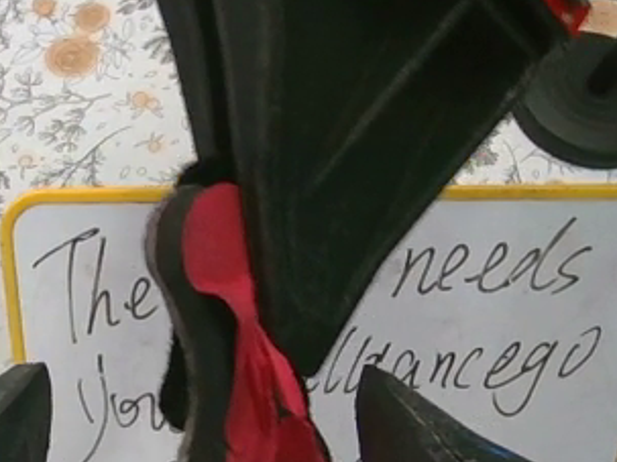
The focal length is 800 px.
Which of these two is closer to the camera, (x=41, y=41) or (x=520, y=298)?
(x=520, y=298)

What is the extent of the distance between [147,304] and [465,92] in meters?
0.217

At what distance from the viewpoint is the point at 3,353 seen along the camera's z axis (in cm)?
47.0

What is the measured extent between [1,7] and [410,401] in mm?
578

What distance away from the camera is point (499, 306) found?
374 millimetres

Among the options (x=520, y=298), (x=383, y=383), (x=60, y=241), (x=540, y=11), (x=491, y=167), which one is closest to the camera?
(x=383, y=383)

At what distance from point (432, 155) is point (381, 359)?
21.9cm

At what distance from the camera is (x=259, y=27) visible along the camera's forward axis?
140 mm

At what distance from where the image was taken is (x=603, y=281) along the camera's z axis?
377 mm

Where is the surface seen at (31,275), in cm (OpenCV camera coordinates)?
(-12.1, 1.9, 33.7)

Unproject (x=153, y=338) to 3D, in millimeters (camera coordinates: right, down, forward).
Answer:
(-70, 49, 355)

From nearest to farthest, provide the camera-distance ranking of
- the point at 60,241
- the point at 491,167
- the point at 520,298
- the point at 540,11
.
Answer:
the point at 540,11
the point at 60,241
the point at 520,298
the point at 491,167

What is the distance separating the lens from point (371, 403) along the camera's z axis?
0.453ft

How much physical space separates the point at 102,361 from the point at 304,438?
21.6 centimetres

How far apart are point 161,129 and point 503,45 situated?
42.8 cm

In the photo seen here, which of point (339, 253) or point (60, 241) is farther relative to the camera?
point (60, 241)

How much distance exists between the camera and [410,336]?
373 millimetres

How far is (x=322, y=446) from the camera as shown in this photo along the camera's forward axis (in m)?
0.167

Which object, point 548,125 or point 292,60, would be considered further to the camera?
point 548,125

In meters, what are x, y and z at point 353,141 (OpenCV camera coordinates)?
(0.008, -0.017, 0.161)

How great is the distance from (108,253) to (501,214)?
6.71 inches

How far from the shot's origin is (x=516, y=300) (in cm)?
37.4

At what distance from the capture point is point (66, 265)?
1.107ft
